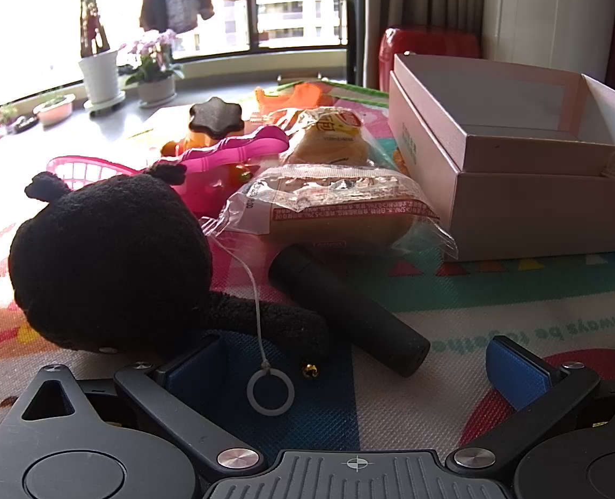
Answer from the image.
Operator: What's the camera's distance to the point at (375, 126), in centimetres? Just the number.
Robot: 35.0
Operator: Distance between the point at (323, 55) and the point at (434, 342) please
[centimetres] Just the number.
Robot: 273.0
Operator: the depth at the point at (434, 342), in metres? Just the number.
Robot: 0.155
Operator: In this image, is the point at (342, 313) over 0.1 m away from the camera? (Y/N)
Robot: Y
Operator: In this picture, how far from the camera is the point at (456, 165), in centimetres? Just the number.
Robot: 16.8
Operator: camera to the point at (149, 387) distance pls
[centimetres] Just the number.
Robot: 8.7
